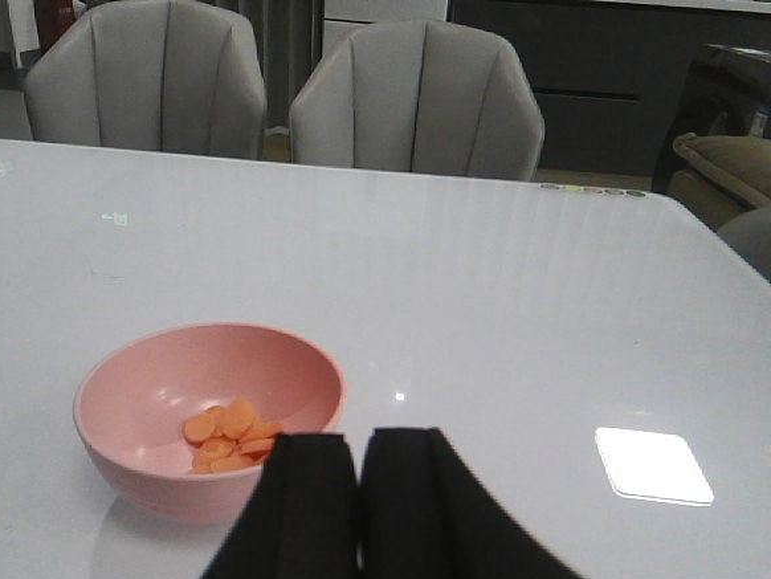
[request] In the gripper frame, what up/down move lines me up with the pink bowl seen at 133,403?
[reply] down by 108 mm
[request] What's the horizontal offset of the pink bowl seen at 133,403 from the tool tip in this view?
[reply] left by 121 mm
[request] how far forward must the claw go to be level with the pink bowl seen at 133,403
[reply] 221 mm
